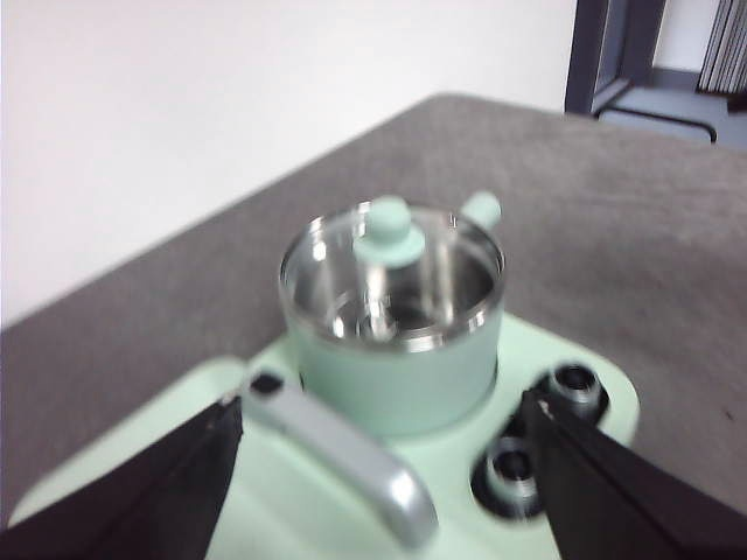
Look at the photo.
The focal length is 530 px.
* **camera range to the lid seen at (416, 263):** 0.360 m
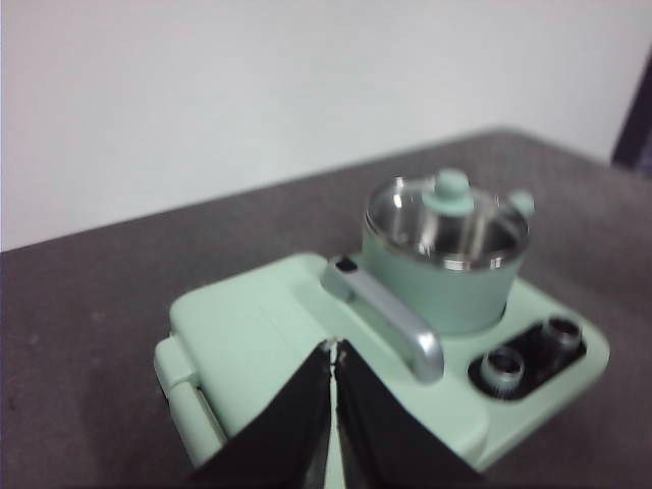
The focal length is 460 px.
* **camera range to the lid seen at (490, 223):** 0.486 m
